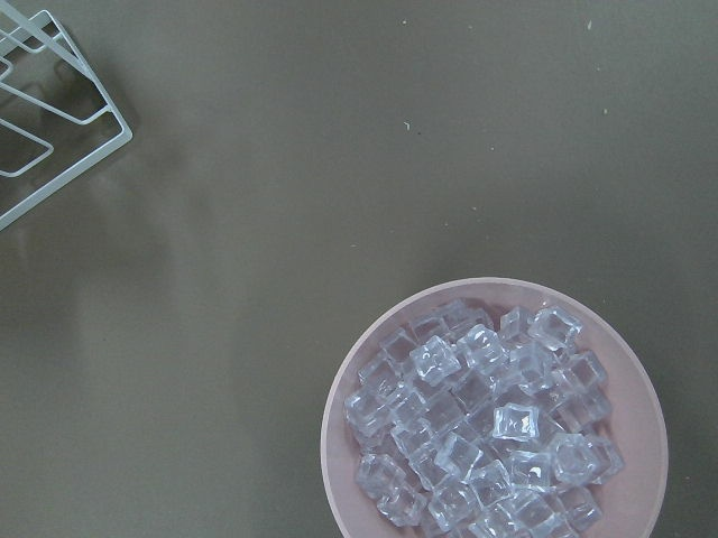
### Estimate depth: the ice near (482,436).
33.8 cm

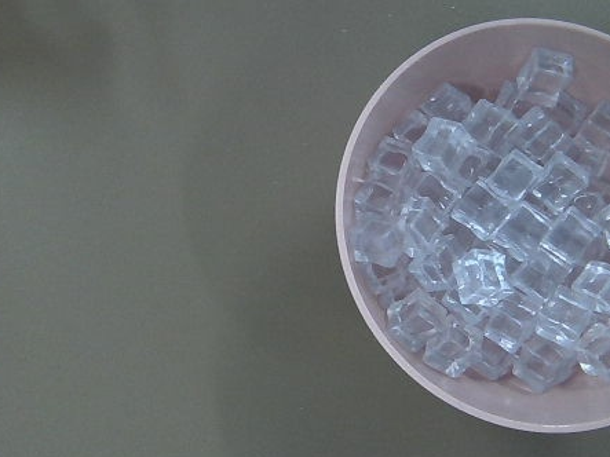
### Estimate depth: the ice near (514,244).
33.3 cm

